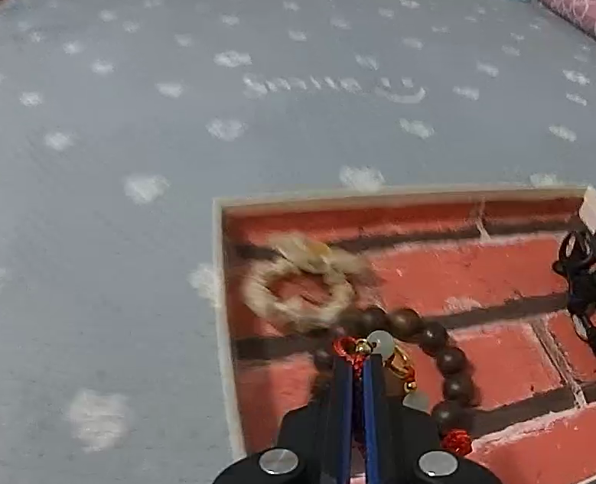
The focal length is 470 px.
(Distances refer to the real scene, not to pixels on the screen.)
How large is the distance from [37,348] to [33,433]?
6.2 cm

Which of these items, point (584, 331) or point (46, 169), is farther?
point (46, 169)

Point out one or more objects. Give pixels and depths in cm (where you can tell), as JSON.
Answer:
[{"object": "pale bead bracelet", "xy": [298, 282]}, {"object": "grey patterned bedspread", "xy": [51, 227], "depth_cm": 35.6}, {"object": "shallow box", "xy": [232, 302]}, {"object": "dark wooden bead bracelet", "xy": [453, 372]}]

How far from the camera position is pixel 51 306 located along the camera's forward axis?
0.30 meters

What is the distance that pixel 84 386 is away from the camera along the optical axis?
0.831 feet

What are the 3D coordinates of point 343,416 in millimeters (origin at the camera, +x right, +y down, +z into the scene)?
(9, 36, 94)

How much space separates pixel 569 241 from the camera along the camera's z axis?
31.4cm

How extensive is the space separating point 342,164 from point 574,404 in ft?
0.94

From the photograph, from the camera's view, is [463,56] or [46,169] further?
[463,56]

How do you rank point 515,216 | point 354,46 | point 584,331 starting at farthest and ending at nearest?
point 354,46 > point 515,216 > point 584,331

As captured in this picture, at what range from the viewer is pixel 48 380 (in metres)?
0.25

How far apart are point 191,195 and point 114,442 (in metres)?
0.22

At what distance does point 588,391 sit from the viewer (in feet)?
0.83

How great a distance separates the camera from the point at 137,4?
0.92 m

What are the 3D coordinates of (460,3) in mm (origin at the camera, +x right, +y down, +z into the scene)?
(403, -626, 1065)

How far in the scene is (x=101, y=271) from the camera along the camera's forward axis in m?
0.32

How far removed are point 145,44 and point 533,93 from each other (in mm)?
615

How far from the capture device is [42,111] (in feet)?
1.71
